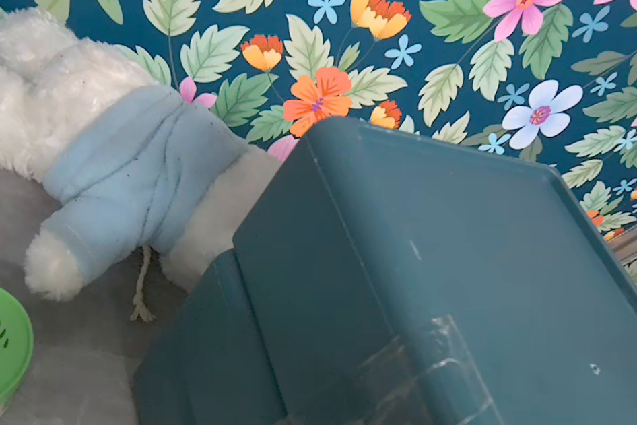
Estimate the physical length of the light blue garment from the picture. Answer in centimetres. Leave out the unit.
12.1
